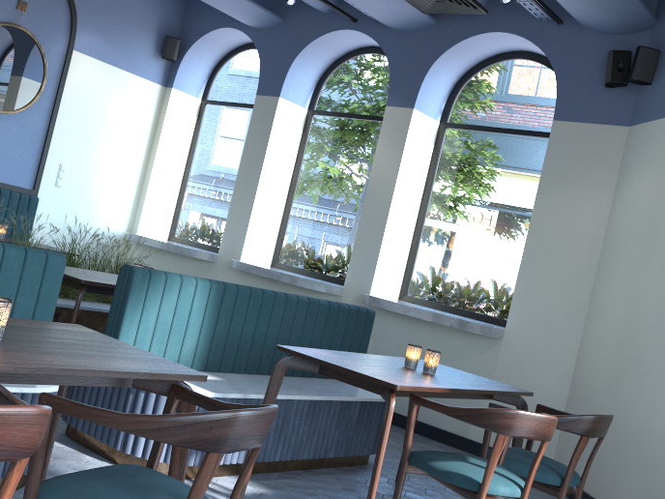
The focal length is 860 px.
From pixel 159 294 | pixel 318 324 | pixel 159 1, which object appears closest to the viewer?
pixel 159 294

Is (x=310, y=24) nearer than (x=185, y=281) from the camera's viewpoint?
No

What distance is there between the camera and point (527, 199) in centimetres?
736

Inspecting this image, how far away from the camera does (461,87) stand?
787cm

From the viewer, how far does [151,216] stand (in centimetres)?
957

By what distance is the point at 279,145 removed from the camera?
28.4 ft

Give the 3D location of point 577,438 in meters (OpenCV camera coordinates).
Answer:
(1.71, 1.32, 6.12)

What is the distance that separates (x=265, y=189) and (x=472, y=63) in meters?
2.36

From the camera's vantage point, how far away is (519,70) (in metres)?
7.58

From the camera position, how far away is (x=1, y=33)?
7856 mm

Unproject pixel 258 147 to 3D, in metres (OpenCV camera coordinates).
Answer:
(-0.75, -1.03, 8.58)

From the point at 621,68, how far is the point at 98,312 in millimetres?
4265

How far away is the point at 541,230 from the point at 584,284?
1.77ft

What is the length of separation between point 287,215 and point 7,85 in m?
3.02

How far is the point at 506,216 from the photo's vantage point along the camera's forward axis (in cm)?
745

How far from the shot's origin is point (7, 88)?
800 centimetres

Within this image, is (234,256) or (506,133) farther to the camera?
(234,256)

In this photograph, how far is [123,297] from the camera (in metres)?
4.19

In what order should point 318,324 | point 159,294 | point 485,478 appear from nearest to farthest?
1. point 485,478
2. point 159,294
3. point 318,324

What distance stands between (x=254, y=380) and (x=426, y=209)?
3.53 meters

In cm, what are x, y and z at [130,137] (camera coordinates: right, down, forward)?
(-221, -123, 929)

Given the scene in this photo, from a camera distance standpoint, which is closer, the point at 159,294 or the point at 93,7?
the point at 159,294

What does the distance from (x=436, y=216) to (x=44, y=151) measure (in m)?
3.93
